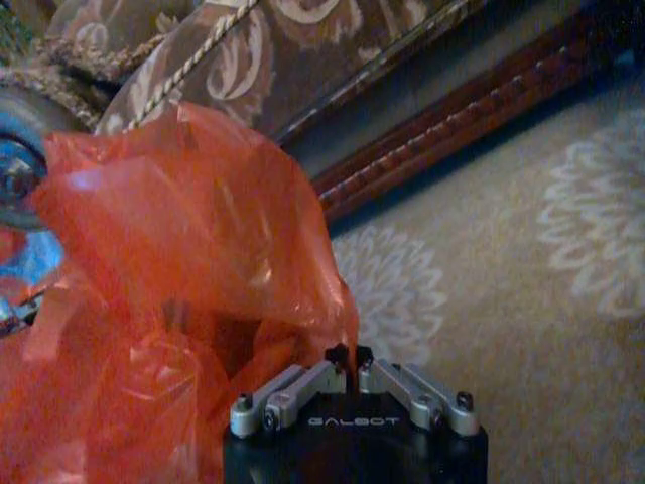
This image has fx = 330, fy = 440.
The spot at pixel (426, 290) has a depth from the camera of 589 millimeters.
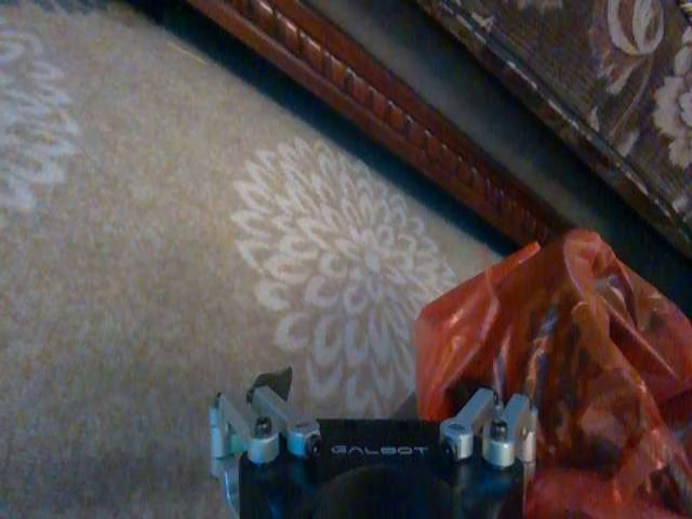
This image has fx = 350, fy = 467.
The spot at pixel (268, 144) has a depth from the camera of 557 millimeters.
